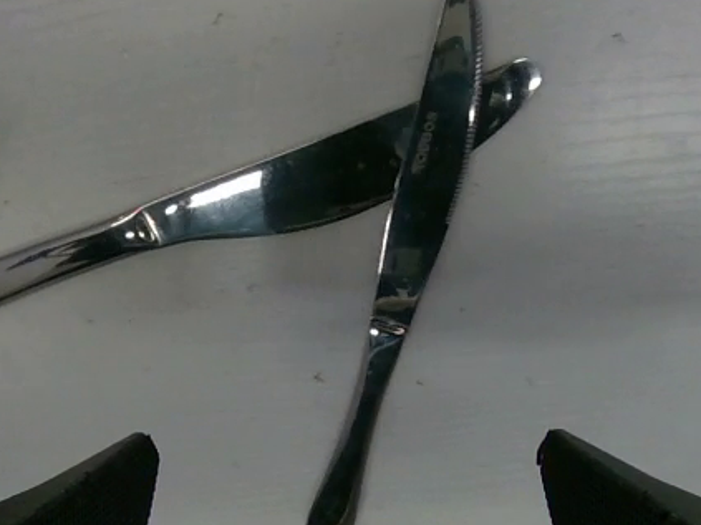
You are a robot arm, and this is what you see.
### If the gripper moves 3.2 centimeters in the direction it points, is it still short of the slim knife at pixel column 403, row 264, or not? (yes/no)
Yes.

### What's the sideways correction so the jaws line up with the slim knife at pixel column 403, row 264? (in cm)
1.5 centimeters to the right.

